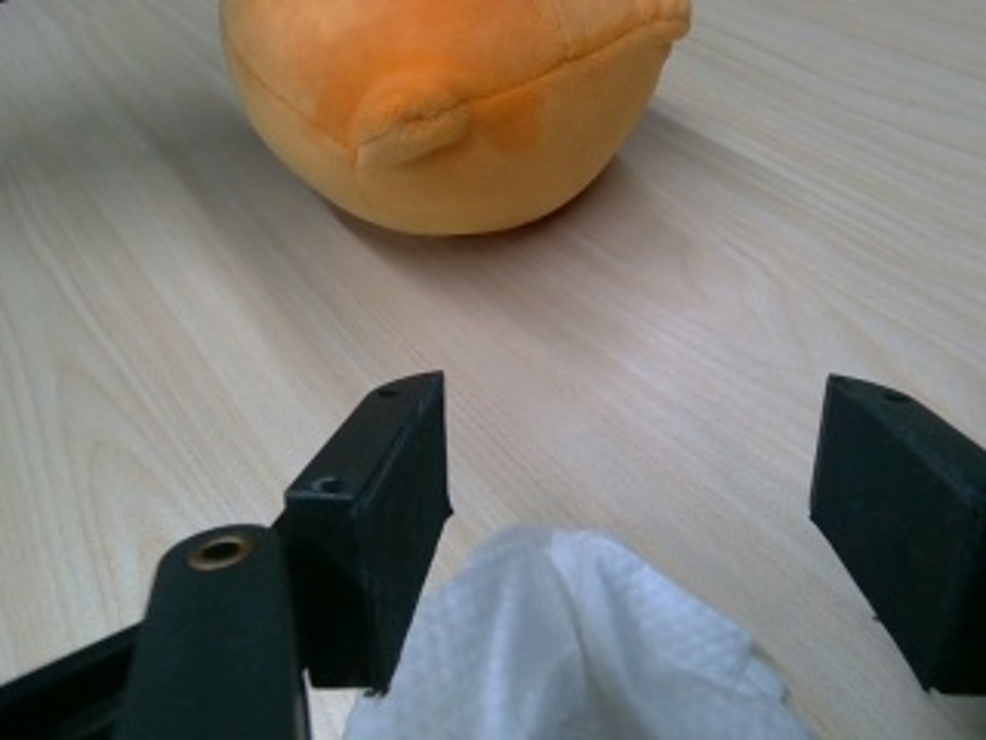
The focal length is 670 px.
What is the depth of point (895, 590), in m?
0.080
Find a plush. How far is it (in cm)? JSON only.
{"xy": [445, 109], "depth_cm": 16.4}
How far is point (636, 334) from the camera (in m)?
0.202
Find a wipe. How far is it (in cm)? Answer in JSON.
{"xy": [565, 649], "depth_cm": 13.6}
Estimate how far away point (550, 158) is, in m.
0.190
